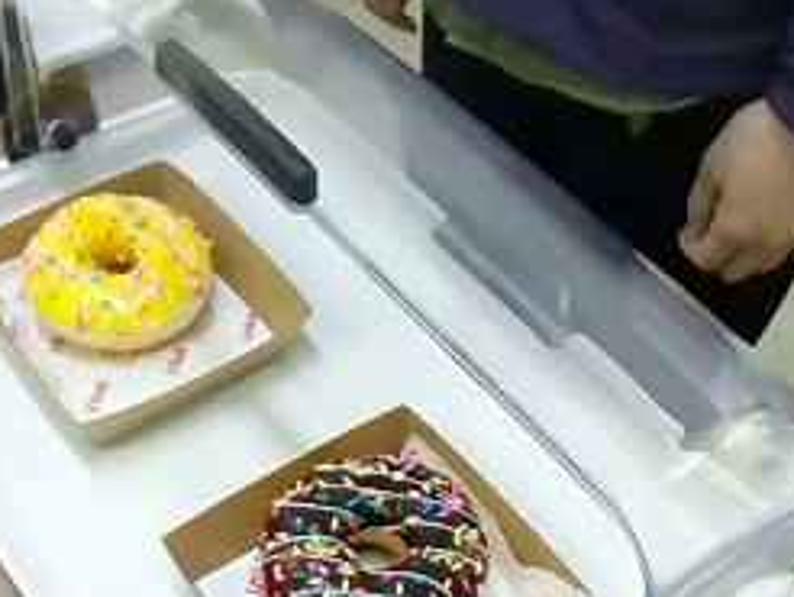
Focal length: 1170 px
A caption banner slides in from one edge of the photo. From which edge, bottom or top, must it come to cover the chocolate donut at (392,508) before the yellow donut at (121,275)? Bottom.
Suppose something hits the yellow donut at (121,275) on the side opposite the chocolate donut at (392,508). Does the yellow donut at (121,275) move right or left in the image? Right.
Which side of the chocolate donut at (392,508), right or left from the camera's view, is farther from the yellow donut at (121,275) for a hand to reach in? Right.
